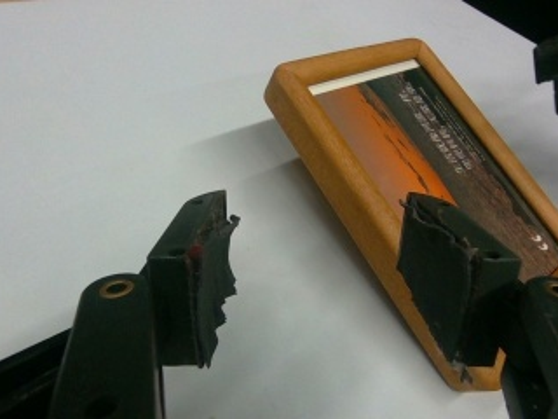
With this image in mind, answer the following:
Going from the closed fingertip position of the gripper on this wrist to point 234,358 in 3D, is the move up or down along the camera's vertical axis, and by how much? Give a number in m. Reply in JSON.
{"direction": "down", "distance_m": 0.053}

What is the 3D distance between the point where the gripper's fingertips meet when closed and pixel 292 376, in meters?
0.073

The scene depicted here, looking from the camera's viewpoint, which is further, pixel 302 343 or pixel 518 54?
pixel 518 54

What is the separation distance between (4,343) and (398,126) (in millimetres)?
200

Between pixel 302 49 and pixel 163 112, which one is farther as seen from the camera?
pixel 302 49

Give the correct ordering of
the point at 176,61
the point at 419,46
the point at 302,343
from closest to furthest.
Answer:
the point at 302,343 → the point at 419,46 → the point at 176,61

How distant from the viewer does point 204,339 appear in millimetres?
78

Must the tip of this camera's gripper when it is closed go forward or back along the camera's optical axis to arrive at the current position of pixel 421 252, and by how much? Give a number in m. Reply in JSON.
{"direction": "back", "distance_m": 0.022}

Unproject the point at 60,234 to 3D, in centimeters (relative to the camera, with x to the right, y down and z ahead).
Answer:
(-10.0, 1.2, 17.2)

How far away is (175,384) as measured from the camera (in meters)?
0.144

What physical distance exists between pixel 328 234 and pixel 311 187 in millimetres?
33

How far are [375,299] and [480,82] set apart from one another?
0.282m

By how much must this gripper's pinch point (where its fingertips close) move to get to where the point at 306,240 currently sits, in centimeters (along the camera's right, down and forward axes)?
(0.4, 0.8, 8.5)

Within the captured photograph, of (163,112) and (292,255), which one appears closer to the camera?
(292,255)

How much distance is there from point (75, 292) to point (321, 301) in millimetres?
107

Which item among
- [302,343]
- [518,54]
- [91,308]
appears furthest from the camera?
[518,54]

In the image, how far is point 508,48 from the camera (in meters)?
0.430

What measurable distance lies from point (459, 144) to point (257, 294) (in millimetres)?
140

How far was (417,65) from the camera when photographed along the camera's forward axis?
23.1 centimetres

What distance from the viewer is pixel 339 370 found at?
0.159m

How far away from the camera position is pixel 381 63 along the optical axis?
21.6 cm

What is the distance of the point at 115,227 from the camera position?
180 millimetres

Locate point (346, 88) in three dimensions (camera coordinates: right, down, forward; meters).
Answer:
(0.035, -0.064, 0.198)

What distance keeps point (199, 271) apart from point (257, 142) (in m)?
0.172

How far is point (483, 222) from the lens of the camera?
0.192m

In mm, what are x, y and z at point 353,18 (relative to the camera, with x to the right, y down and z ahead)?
(77, -197, 389)

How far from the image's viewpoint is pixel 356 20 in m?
0.389
